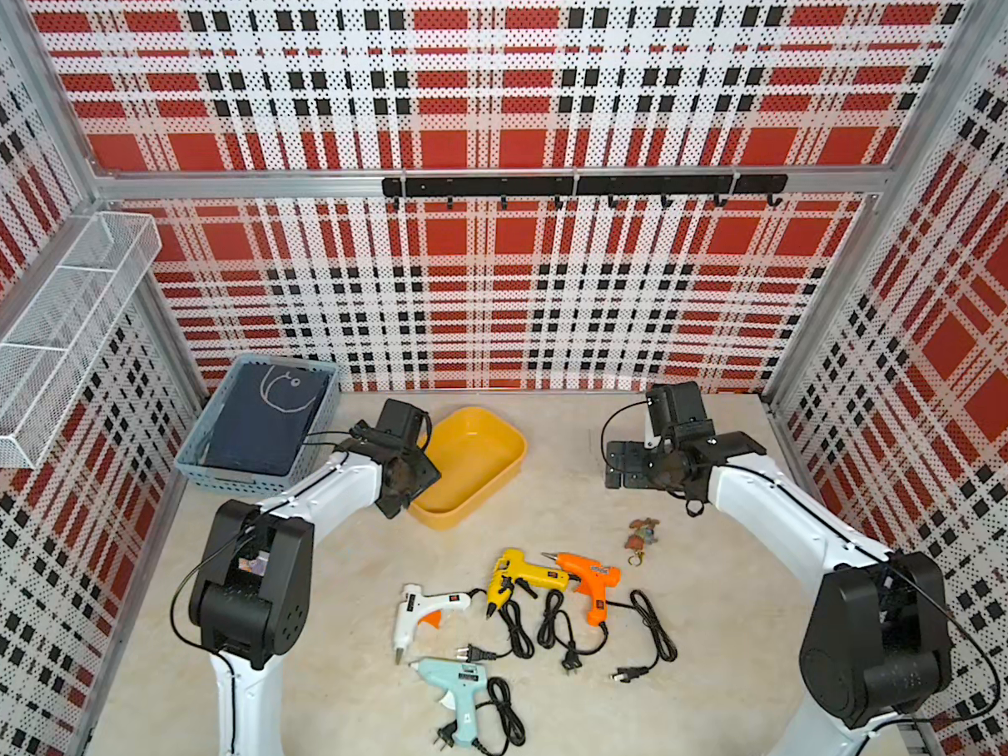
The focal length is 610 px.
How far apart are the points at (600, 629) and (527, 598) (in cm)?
12.0
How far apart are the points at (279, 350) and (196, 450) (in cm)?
26.0
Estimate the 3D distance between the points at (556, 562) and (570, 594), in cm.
6.3
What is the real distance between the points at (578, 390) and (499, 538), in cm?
41.3
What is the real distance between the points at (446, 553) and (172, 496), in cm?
54.5
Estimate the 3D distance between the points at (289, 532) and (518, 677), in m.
0.48
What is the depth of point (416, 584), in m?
0.96
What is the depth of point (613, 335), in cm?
119.3
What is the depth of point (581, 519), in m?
1.05
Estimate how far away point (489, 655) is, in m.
0.89
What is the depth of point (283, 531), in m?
0.55
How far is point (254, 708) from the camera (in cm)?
58.8
